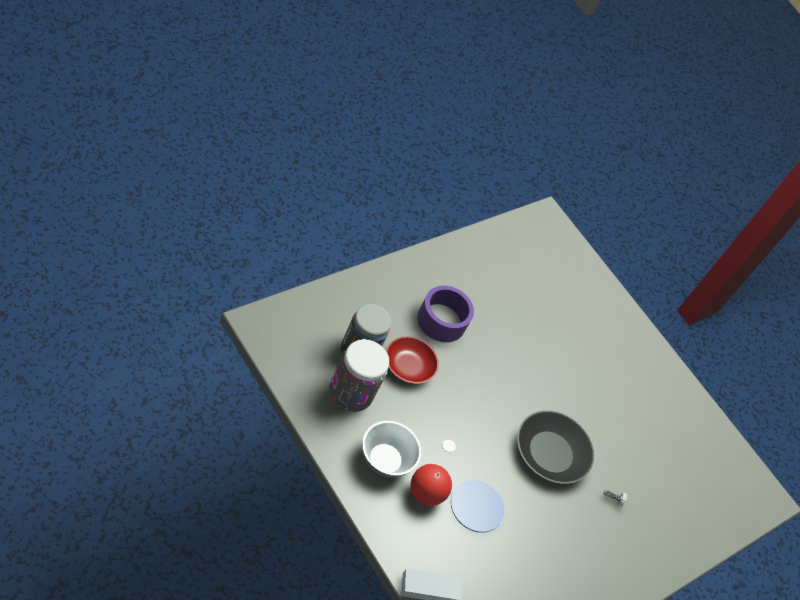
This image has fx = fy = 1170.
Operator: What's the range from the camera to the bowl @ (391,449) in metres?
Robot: 1.97 metres
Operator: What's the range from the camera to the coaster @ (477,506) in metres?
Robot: 1.95 metres
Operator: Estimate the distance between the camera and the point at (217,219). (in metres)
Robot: 3.21 metres
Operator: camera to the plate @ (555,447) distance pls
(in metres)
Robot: 2.06 metres
